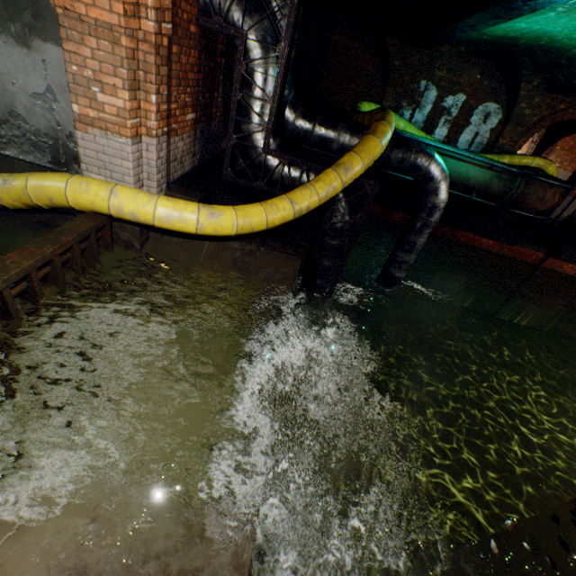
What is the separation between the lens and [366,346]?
11797mm

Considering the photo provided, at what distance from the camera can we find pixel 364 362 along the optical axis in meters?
11.1

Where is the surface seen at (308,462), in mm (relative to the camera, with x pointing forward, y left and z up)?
(7355, -517, -4448)

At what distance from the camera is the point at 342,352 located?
9.14 meters

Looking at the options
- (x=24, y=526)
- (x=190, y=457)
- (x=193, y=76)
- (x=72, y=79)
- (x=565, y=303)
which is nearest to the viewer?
(x=24, y=526)

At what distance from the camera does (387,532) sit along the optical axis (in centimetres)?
637

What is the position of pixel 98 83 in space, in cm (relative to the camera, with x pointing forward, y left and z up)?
(309, 203, 220)

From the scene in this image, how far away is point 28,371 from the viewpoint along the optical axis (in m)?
2.66

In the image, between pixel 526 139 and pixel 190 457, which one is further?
pixel 526 139

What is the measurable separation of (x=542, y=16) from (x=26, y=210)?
31.5ft

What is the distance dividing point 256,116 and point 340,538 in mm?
8582

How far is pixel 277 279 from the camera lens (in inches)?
173

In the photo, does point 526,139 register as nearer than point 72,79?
No

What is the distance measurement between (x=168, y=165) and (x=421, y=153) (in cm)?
471

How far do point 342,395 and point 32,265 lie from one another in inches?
166

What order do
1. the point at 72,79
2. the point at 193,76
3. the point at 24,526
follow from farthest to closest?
the point at 193,76, the point at 72,79, the point at 24,526

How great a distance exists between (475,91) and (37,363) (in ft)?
49.9

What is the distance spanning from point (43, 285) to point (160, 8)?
11.0ft

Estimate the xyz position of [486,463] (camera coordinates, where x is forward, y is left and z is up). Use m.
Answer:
(8.80, -6.07, -5.35)

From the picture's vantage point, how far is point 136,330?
10.9 feet

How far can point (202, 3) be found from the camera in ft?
13.1

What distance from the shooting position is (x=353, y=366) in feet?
35.3
